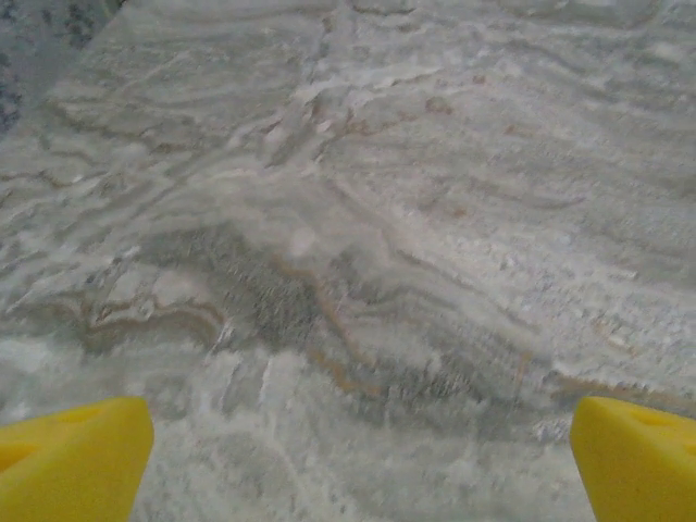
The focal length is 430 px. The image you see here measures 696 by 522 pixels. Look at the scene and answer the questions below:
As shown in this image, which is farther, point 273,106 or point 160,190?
point 273,106

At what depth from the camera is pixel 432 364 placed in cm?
14.4

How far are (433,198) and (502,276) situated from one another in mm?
47

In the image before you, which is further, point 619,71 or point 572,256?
point 619,71

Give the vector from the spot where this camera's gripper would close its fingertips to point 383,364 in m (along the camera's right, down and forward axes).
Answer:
(0.009, 0.000, 0.052)

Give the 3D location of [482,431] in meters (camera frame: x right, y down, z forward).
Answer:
(0.040, 0.052, 0.130)

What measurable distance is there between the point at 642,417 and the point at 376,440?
0.074 meters

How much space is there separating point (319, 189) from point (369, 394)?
0.096 metres

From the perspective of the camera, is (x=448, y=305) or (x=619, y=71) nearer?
(x=448, y=305)

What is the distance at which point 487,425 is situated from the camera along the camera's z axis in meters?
0.131

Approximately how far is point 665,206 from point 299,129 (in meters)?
0.170

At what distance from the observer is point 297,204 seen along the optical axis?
0.190m

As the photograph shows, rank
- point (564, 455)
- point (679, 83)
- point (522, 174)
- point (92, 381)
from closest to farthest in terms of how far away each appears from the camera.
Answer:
point (564, 455)
point (92, 381)
point (522, 174)
point (679, 83)

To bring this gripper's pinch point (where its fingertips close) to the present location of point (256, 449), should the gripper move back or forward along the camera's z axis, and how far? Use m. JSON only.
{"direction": "forward", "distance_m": 0.039}

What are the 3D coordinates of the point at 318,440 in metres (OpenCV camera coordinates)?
(-0.011, 0.056, 0.132)

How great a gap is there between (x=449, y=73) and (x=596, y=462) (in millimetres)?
216

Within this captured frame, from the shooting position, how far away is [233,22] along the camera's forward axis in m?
0.296

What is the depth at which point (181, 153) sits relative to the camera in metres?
0.216

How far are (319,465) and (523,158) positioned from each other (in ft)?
0.519

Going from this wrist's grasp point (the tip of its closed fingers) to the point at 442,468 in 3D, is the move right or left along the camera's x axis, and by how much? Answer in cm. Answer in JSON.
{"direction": "right", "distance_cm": 2.5}

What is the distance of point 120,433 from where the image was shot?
0.084m

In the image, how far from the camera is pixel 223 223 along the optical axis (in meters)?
0.187

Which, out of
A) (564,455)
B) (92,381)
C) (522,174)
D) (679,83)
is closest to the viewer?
(564,455)

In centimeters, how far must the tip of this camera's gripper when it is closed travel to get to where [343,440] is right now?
4.4

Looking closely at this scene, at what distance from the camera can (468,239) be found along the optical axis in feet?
0.568

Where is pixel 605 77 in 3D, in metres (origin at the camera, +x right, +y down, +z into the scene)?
(0.137, -0.100, 0.230)

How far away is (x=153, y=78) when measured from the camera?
0.853 ft
